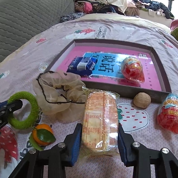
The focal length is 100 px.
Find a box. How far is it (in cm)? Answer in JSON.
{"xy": [125, 93], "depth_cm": 18.8}
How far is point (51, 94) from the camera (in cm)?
14.5
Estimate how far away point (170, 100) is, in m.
0.140
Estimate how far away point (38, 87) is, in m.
0.137
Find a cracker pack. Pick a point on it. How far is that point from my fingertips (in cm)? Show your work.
Where the fingertips would meet: pixel (100, 127), depth ~ 12.9 cm
Cracker pack: pixel (100, 118), depth ~ 10.5 cm
Ahead = object depth - fingertip depth = 10.5 - 12.9 = -2.4 cm
Right of the fingertips ~ 0.0 cm
Down from the fingertips ~ -1.7 cm
Straight-line distance = sqrt(ahead**2 + right**2 + down**2) = sqrt((-2.4)**2 + 0.0**2 + (-1.7)**2) = 2.9 cm
